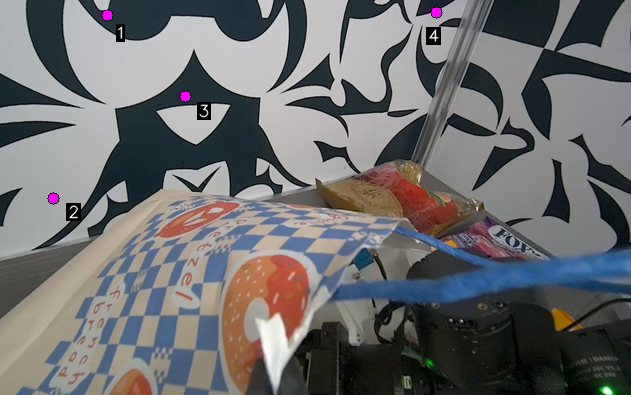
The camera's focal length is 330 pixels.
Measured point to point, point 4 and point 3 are 54 cm apart.
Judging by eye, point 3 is 48 cm from the camera.
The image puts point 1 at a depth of 37 cm.
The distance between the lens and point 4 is 70 cm.
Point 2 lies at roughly 43 cm from the camera.
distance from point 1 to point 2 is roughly 25 cm
